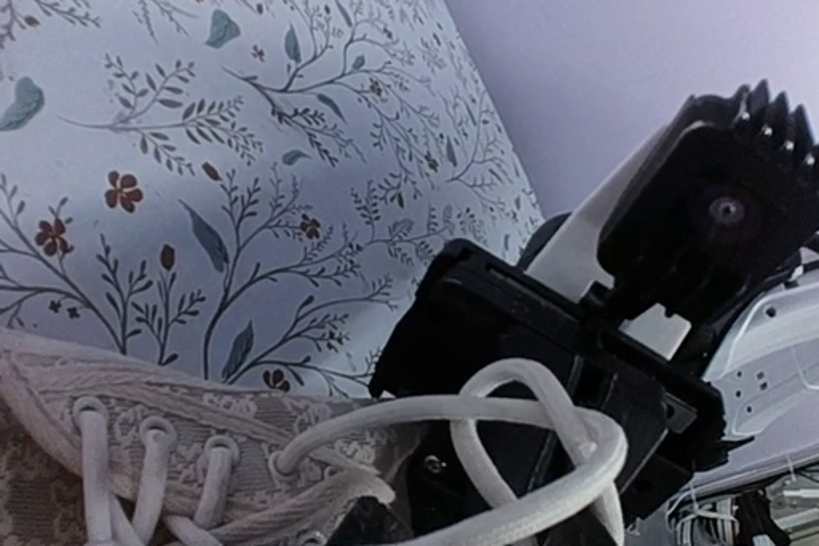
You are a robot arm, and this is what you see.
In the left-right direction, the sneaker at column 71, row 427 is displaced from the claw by 7.9 centimeters left.
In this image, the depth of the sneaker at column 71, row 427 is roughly 8.4 centimeters.
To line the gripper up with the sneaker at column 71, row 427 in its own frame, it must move 1.8 centimeters up.
